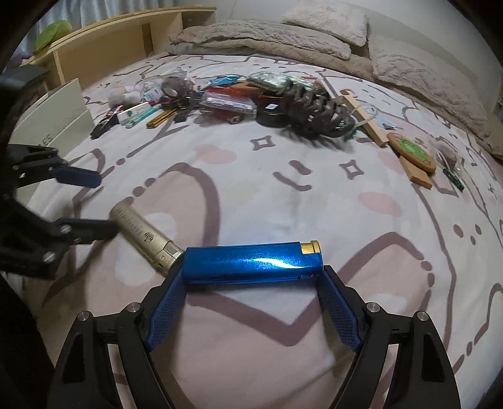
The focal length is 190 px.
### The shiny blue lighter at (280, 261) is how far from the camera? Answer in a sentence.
From where the picture was taken, the shiny blue lighter at (280, 261) is about 10.5 cm away.

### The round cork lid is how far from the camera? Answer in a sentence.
From where the picture was taken, the round cork lid is about 20.1 cm away.

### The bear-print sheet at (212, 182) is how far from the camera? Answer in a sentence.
From where the picture was taken, the bear-print sheet is about 16.2 cm away.

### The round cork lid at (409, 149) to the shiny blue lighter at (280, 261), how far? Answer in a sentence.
Between the round cork lid at (409, 149) and the shiny blue lighter at (280, 261), the distance is 26.3 cm.

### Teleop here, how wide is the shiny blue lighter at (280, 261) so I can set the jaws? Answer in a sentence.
Side to side, the width of the shiny blue lighter at (280, 261) is about 2.2 cm.

